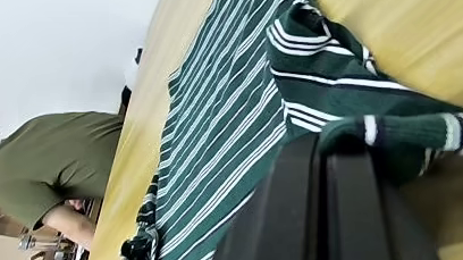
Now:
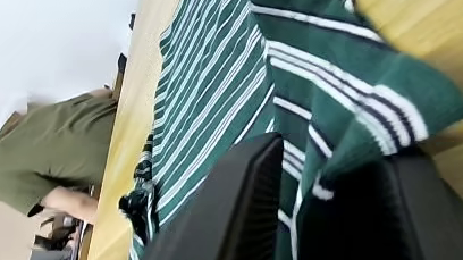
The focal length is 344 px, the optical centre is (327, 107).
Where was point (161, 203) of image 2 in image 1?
[165, 250]
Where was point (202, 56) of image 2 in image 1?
[213, 102]
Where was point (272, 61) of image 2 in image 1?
[293, 121]
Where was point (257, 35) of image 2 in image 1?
[272, 90]
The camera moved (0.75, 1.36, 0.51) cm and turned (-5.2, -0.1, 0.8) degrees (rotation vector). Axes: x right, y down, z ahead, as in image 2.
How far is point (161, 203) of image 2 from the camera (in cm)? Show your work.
Same point in image 1: (165, 250)
Lens distortion: small
Without the rotation = (165, 250) rotated by (5.2, 0.1, -0.8) degrees = (173, 217)
Disparity in y = 217 - 203 = 14 px
Pixels from centre = 217 - 107 = 110 px
Depth = (focal length · move down - pixels from centre · move ahead) / disparity = (344 · 1.36 - 110 · 0.51) / 14 = (467.84 - 56.1) / 14 = 411.74 / 14 = 29.4 cm
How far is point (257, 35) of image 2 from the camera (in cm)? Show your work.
Same point in image 1: (272, 90)
Lens distortion: small
Without the rotation = (272, 90) rotated by (5.2, 0.1, -0.8) degrees = (272, 59)
Disparity in y = 59 - 35 = 24 px
Pixels from centre = 59 - 107 = -48 px
Depth = (focal length · move down - pixels from centre · move ahead) / disparity = (344 · 1.36 - (-48) · 0.51) / 24 = (467.84 - (-24.48)) / 24 = 492.32 / 24 = 20.5 cm
